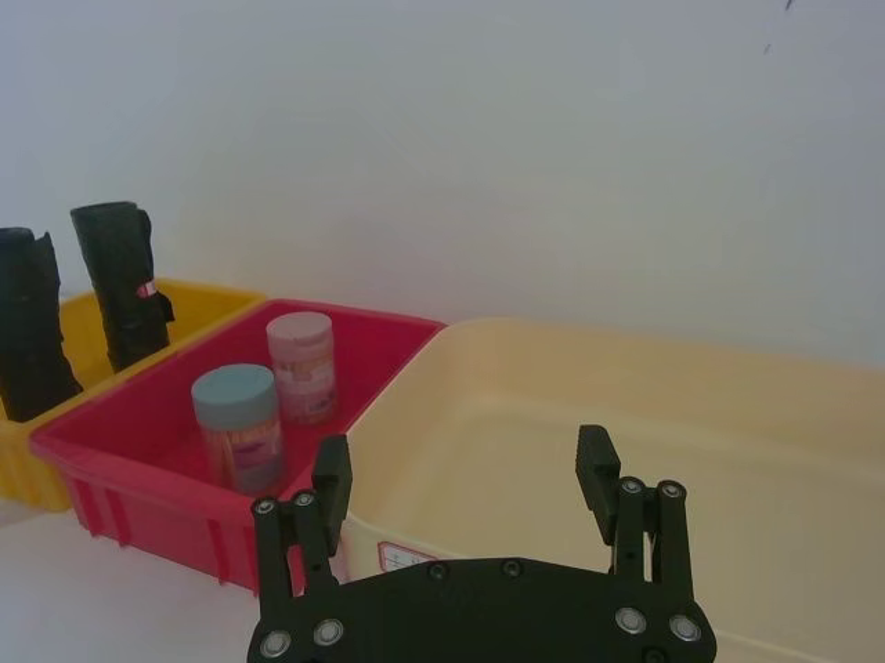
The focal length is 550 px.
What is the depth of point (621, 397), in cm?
42.6
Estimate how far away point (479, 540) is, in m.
0.33
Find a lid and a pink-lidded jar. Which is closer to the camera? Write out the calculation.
Lid: at (235, 397), depth ≈ 32.1 cm
Pink-lidded jar: at (299, 337), depth ≈ 39.8 cm
Comparison: 32.1 < 39.8
Closer to the camera: lid
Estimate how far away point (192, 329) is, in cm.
54.2
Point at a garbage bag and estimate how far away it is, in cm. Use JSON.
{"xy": [112, 228], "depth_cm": 42.6}
